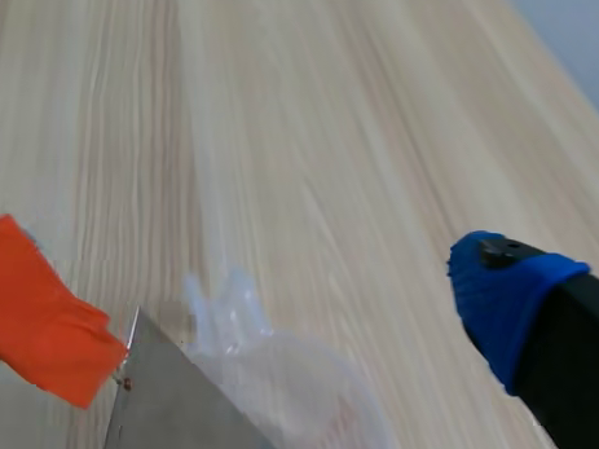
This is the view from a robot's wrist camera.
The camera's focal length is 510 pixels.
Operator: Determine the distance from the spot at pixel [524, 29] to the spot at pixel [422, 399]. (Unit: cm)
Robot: around 46.2 centimetres
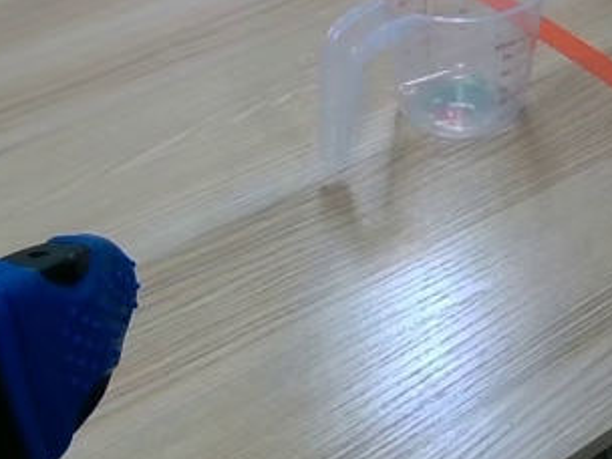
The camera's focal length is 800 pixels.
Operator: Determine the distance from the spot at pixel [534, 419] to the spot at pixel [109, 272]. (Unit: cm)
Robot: around 24.9 centimetres
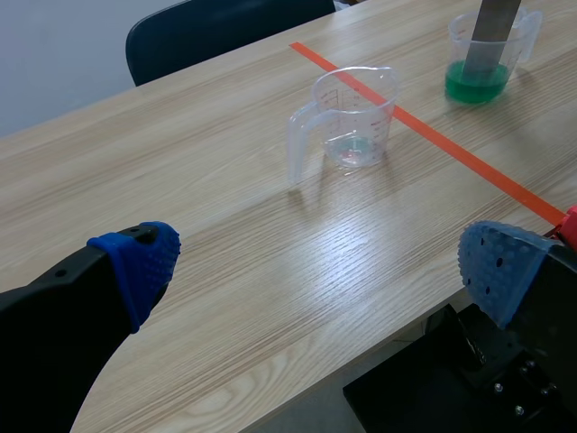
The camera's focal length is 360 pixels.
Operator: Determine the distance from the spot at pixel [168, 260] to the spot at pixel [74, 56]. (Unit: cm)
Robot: around 96.7 centimetres
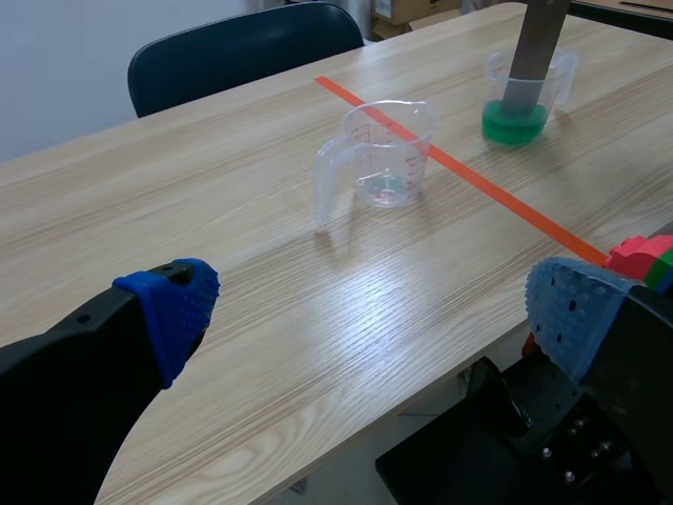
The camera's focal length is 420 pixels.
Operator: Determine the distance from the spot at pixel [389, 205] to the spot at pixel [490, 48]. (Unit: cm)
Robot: around 47.4 centimetres
